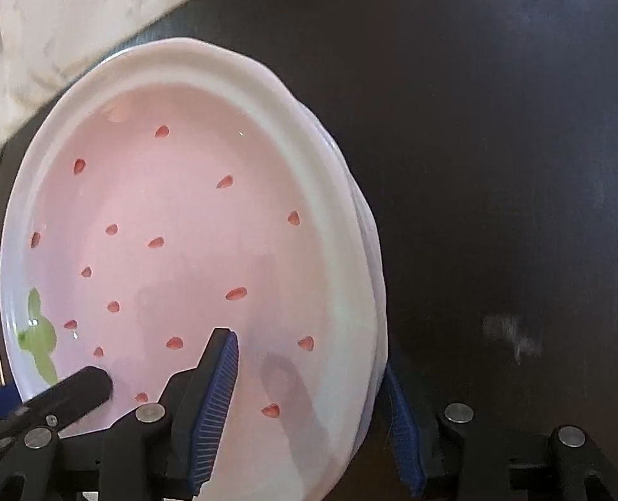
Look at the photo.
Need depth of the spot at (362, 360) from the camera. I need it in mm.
approximately 92 millimetres
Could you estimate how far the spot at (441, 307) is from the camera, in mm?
approximately 121 millimetres
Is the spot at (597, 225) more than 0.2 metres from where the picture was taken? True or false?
false
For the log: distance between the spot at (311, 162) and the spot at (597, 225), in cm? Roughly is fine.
approximately 9 centimetres
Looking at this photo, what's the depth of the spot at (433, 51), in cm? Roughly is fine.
approximately 12 centimetres
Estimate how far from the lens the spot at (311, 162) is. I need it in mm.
approximately 97 millimetres
